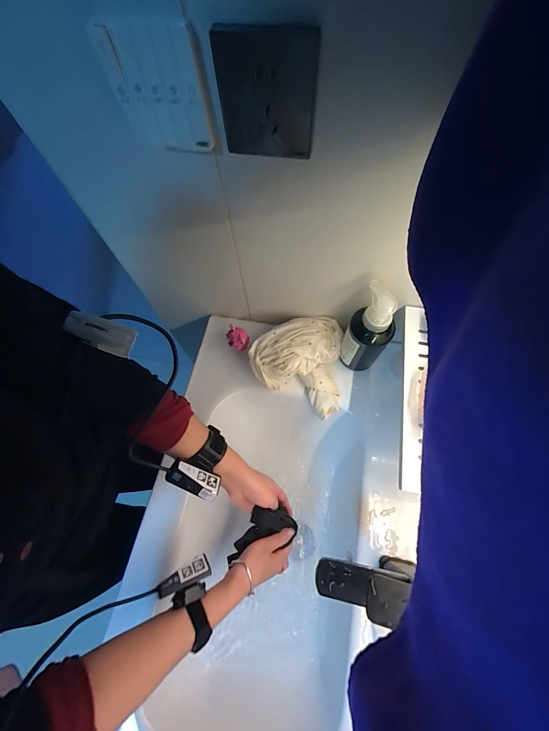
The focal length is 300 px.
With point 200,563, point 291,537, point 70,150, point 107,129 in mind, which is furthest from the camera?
point 291,537

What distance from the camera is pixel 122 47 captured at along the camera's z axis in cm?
24.5

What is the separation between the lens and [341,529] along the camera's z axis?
0.58 metres

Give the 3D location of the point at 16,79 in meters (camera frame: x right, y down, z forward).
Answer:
(-0.253, -0.281, 0.291)

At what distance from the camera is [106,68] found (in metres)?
0.25

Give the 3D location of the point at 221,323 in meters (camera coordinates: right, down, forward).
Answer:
(-0.112, -0.089, 0.628)

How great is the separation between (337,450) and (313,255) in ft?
1.23

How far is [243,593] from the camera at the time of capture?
1.392 ft

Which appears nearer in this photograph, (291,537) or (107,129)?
(107,129)

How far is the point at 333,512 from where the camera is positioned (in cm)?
59.1

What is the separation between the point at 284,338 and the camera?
528 millimetres

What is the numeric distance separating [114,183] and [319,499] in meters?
0.63

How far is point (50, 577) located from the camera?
358 mm

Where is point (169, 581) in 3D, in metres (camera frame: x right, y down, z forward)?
(-0.137, 0.282, 0.387)

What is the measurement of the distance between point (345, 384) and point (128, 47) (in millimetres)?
519

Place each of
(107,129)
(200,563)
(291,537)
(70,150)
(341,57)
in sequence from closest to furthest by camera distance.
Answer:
(341,57), (107,129), (70,150), (200,563), (291,537)

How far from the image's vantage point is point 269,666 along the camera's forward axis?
1.565 ft

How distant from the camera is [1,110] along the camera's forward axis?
31.8 cm

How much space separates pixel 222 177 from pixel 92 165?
166mm

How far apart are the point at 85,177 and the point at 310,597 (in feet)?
2.43

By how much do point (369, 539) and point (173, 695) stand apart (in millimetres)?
379

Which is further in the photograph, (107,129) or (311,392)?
(311,392)

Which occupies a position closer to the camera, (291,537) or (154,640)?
(154,640)
